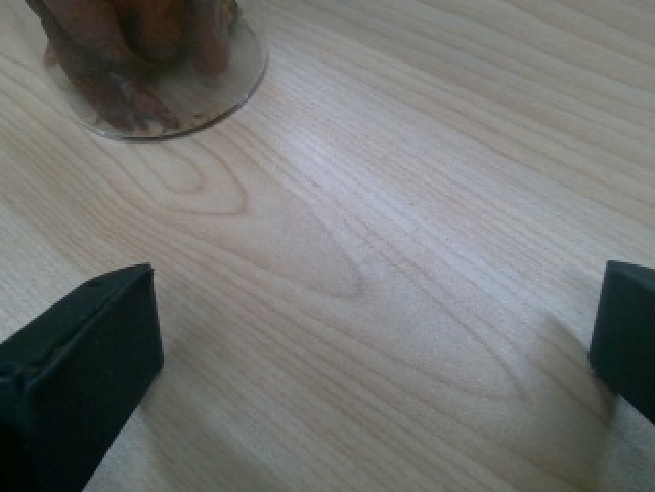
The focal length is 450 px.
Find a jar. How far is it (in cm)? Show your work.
Pixel: (152, 64)
Endpoints: (46, 69), (263, 69)
Size in pixels = 263 − 46 = 217 px
True size ≈ 5.5 cm
Depth = focal length × true size ÷ size in pixels = 450 × 5.5 ÷ 217 = 11.4 cm
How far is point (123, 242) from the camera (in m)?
0.108
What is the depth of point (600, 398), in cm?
9.1
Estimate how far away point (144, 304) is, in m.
0.075
